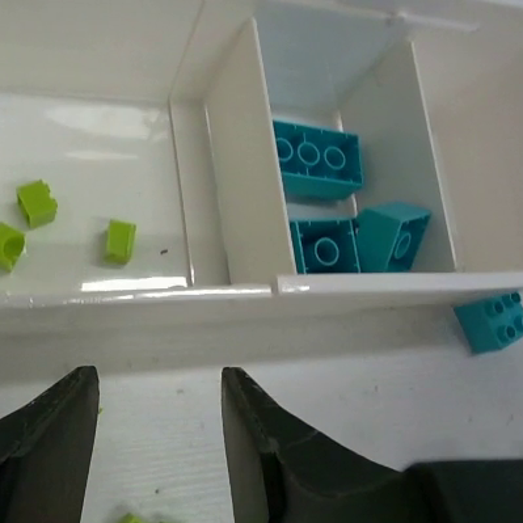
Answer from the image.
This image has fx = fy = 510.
**Question:** Suppose someone pokes the lime green brick at x=121, y=232 so it slides right in the picture; does it go away from the centre or toward the centre of the frame?
**Answer:** Toward the centre

**Question:** To tow the long teal lego at x=493, y=321 farther from the lime green brick at x=121, y=232, which way should the robot drag it, right or left?
**Answer:** Right

**Question:** Trading the positions of the long teal lego at x=493, y=321 and the lime green lego at x=36, y=202, which of them, the lime green lego at x=36, y=202 or the long teal lego at x=493, y=321, moves to the right?
**Answer:** The lime green lego

